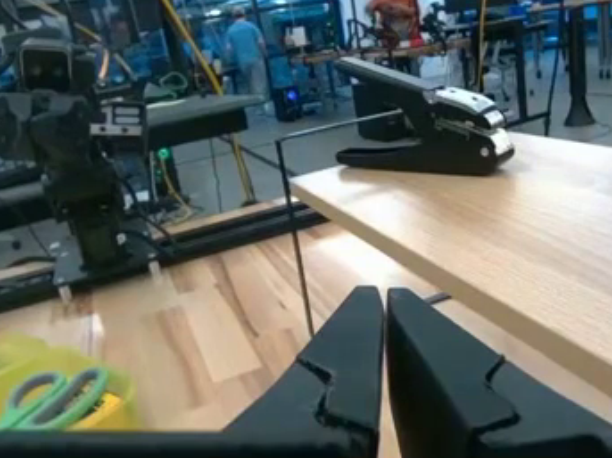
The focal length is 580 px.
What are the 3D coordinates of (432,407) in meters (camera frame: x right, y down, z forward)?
(0.016, 0.023, 0.074)

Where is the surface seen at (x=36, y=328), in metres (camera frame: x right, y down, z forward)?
(-0.285, 0.106, 0.631)

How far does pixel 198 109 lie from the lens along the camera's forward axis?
116.7cm

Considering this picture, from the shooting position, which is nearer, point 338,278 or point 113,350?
point 113,350

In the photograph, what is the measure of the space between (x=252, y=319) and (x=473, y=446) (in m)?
0.51

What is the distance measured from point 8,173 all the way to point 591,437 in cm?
120.1

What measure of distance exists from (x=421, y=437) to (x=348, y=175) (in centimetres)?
34.1

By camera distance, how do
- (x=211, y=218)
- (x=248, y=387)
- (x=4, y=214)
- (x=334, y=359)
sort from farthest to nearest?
(x=4, y=214), (x=211, y=218), (x=248, y=387), (x=334, y=359)

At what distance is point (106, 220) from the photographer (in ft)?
2.33

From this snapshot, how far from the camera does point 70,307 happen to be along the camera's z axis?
2.209 ft

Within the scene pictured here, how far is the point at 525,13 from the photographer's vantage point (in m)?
3.58

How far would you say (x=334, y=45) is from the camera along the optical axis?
16.436 ft

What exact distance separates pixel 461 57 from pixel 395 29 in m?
1.01

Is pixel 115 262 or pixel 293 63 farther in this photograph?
pixel 293 63

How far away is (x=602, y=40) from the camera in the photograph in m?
4.45

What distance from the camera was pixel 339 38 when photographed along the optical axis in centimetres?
498.8

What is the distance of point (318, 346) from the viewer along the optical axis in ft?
0.26

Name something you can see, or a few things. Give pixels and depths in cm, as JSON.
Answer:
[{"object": "scissors", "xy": [59, 400], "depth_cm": 41.2}]
